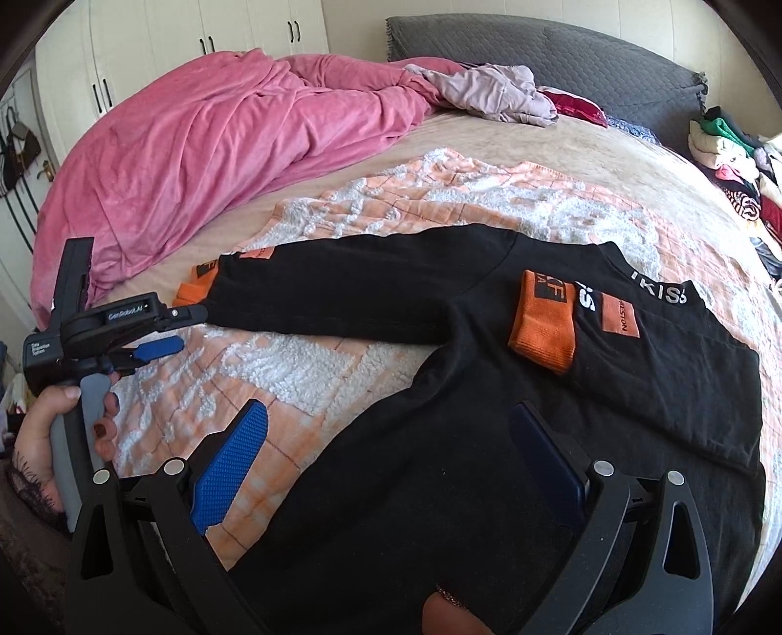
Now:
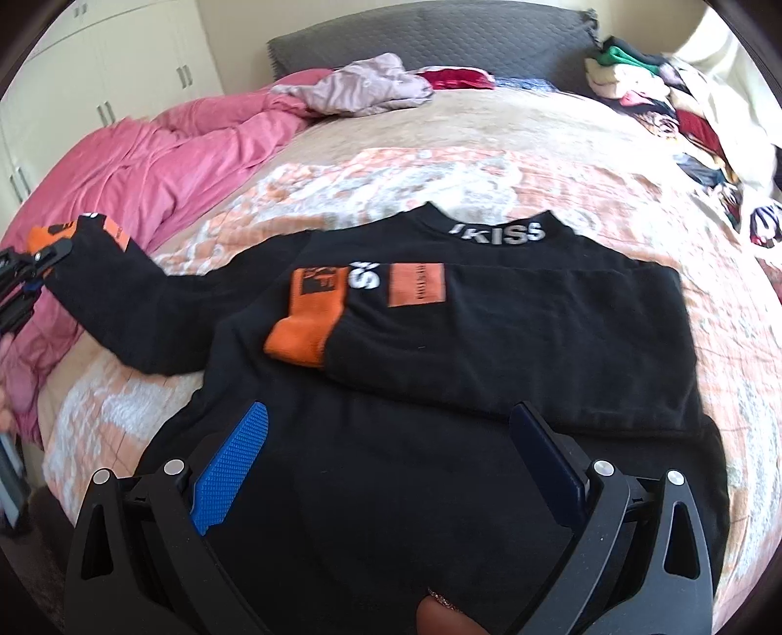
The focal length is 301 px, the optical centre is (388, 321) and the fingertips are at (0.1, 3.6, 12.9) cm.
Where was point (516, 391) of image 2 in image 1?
[680, 418]
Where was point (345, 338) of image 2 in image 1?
[588, 351]
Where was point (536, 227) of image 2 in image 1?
[683, 293]
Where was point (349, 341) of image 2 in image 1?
[591, 354]
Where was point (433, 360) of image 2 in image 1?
[641, 384]
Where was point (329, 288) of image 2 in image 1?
[560, 299]
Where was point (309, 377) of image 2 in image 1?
[544, 378]
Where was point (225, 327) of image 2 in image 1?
[459, 307]
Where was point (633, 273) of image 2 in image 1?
[735, 349]
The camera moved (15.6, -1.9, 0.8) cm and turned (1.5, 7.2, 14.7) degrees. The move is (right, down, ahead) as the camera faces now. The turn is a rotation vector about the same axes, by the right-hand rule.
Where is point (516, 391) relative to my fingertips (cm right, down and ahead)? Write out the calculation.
Same point in image 1: (680, 418)
Lens distortion: too large to triangulate
Depth ≈ 16.7 cm
Right of the camera ≈ 7.7 cm
Down from the camera ≈ 4.2 cm
Offset = (right, down, depth) - fingertips = (7.7, 4.2, 16.7) - (0.1, 3.6, 12.9) = (7.6, 0.6, 3.8) cm
Would the fingertips close on that exact spot? no
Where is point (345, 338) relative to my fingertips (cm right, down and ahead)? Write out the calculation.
Same point in image 1: (588, 351)
Lens distortion: too large to triangulate
Depth ≈ 19.8 cm
Right of the camera = (x - centre x) · depth / focal length = (345 - 388) · 19.8 / 301 = -2.8 cm
Down from the camera = (y - centre y) · depth / focal length = (338 - 321) · 19.8 / 301 = 1.1 cm
Offset = (right, down, depth) - fingertips = (-2.8, 1.1, 19.8) - (0.1, 3.6, 12.9) = (-2.9, -2.5, 6.9) cm
Would the fingertips close on that exact spot? no
